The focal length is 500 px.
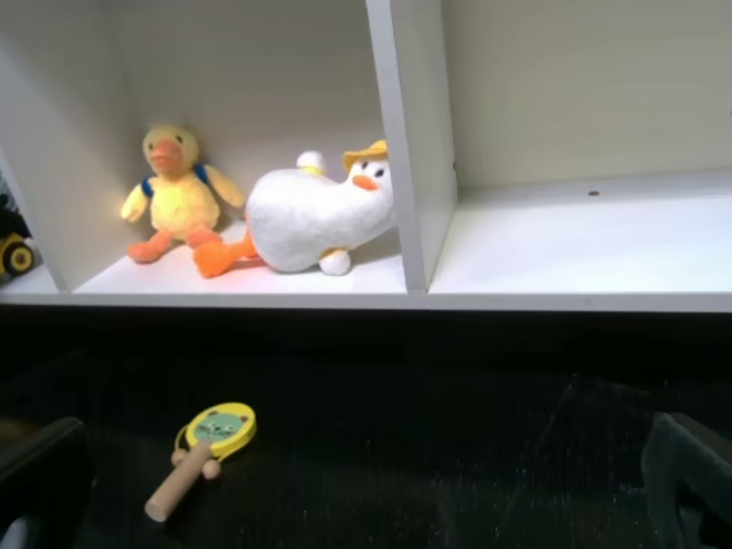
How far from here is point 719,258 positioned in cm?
30.5

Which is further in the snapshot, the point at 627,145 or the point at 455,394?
the point at 627,145

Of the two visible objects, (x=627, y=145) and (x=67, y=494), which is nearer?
(x=67, y=494)

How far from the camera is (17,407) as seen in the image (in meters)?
0.427

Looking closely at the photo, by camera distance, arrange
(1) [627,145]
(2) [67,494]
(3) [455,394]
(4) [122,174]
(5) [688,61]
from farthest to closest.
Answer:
1. (4) [122,174]
2. (1) [627,145]
3. (5) [688,61]
4. (3) [455,394]
5. (2) [67,494]

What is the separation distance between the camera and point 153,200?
1.514 feet

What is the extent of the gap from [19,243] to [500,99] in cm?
47.1

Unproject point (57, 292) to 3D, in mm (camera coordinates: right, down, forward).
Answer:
(-269, 15, 415)

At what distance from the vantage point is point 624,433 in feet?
1.010

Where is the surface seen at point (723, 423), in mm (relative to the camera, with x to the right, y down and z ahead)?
(208, 87, 305)

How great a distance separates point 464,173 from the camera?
18.87 inches

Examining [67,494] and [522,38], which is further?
[522,38]

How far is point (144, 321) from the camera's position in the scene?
0.537 meters

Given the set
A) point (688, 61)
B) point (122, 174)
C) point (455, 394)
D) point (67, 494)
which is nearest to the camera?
point (67, 494)

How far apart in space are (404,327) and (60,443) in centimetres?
37.2

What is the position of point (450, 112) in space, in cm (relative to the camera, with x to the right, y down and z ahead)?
(7.3, -14.2, 44.3)

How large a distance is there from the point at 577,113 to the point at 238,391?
365 mm

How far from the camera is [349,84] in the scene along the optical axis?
0.442m

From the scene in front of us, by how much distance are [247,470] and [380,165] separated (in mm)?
223

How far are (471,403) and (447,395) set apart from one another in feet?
0.059

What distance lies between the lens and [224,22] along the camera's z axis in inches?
17.35

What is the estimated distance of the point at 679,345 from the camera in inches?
14.65

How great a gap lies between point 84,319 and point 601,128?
57.4 cm
